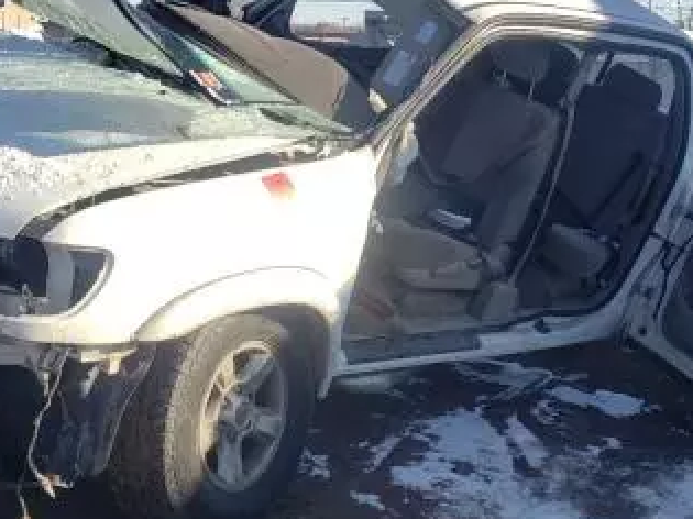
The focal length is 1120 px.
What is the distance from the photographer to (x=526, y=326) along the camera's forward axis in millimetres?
5170

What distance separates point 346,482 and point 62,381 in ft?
5.11

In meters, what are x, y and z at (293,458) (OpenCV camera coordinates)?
(-0.19, 0.71, 4.00)

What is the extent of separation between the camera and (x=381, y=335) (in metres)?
4.58

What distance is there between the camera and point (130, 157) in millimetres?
3418

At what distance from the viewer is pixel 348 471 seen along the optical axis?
179 inches

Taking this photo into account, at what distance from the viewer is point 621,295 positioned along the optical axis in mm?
5616

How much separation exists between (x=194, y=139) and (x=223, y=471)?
3.68 feet

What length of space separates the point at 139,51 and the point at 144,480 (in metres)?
1.77

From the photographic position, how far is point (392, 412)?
17.3 ft

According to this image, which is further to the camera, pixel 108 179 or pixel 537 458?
pixel 537 458

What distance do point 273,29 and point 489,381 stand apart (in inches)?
83.1

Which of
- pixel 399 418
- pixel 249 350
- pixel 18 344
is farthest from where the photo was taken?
pixel 399 418

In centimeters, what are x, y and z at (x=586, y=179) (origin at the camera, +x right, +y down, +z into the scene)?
(128, -43, 607)

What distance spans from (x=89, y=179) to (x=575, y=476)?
252 centimetres

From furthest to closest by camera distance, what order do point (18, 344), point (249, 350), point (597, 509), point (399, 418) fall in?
point (399, 418) > point (597, 509) > point (249, 350) > point (18, 344)

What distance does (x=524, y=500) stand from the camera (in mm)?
4420

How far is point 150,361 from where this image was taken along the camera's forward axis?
3.36 m

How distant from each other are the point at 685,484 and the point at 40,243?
2936mm

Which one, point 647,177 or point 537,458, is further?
point 647,177

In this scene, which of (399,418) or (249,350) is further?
(399,418)

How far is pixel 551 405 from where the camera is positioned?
18.3 feet

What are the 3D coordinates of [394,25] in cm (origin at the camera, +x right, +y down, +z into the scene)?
(21, -101, 484)
